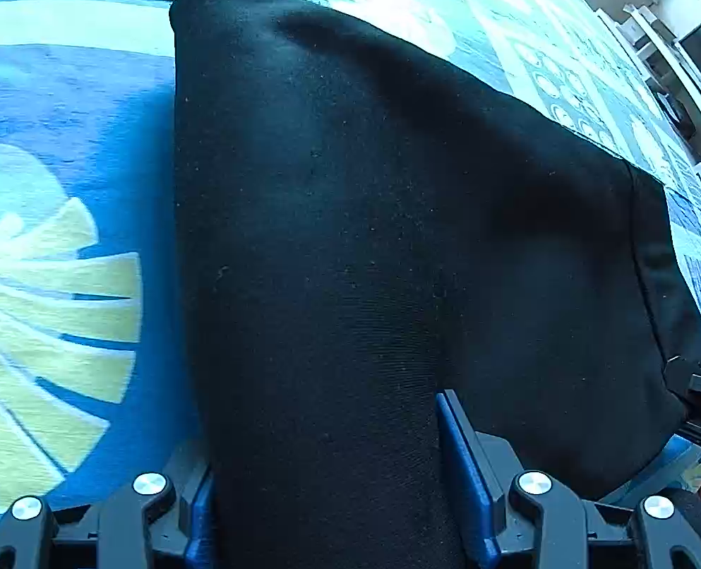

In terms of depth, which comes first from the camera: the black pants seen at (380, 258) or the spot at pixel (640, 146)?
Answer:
black pants seen at (380, 258)
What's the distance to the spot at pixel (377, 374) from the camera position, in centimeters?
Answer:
10.3
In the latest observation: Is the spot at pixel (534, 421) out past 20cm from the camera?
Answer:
No
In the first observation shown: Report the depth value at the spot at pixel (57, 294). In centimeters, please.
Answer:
12.0
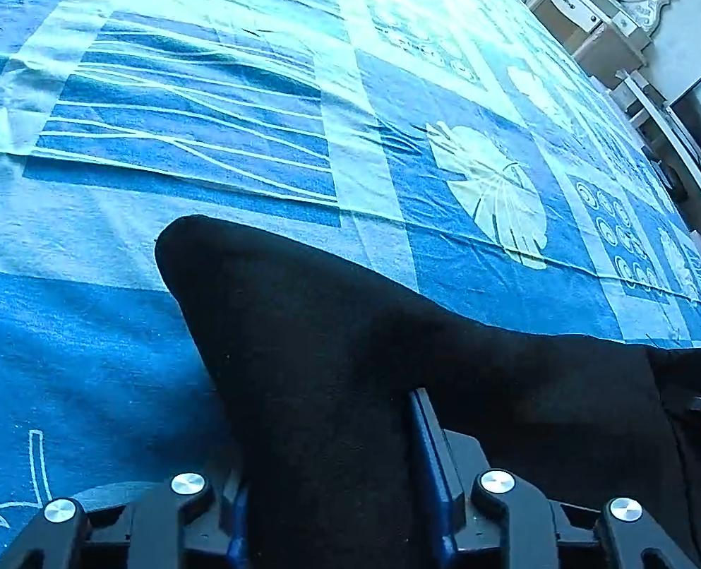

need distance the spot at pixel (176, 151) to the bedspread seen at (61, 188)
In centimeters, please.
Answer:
5.6
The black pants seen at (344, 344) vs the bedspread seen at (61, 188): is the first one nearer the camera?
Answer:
Yes
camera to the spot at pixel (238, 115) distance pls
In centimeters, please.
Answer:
20.9
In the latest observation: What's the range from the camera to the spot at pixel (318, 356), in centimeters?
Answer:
11.0
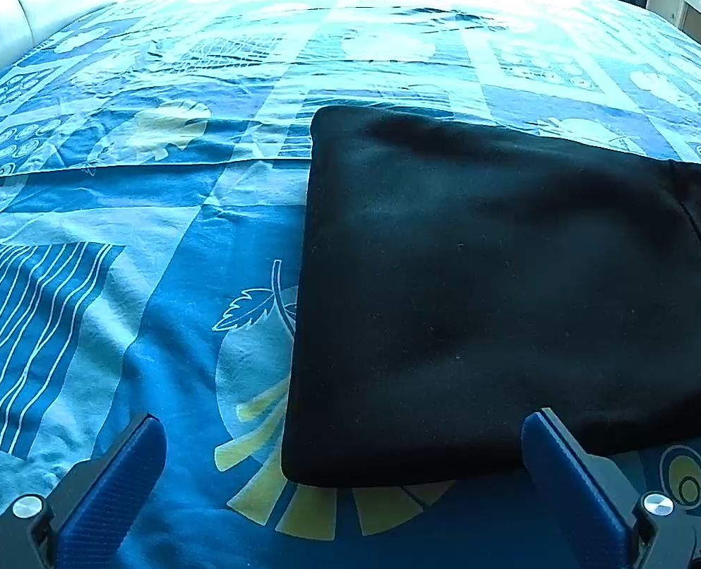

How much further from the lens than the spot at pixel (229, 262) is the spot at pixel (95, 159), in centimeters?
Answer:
10.3
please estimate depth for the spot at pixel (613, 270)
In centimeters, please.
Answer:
18.7
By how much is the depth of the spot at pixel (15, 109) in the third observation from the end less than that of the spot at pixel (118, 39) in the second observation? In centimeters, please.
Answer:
6.5
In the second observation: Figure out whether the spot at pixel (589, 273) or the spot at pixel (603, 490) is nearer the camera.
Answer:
spot at pixel (603, 490)
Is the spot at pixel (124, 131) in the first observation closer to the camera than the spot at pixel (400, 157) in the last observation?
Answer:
Yes
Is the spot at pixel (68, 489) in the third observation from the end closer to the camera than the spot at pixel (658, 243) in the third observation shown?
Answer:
Yes
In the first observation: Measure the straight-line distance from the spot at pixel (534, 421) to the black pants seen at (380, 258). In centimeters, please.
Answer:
10.5
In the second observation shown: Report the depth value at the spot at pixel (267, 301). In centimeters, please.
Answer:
11.2
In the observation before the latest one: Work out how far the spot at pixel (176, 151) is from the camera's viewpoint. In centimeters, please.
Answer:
17.7
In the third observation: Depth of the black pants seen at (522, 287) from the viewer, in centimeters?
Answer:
17.9
